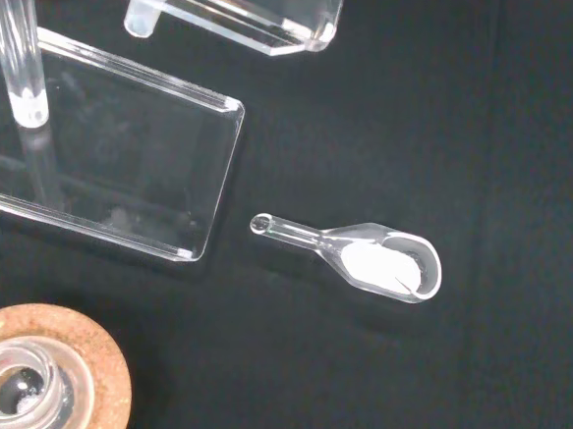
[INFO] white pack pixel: not found
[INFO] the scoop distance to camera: 32.2 centimeters
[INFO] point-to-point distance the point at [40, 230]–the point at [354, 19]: 22.7 centimeters
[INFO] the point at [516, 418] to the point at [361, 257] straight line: 12.1 centimeters
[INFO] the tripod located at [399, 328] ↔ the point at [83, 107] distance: not in frame
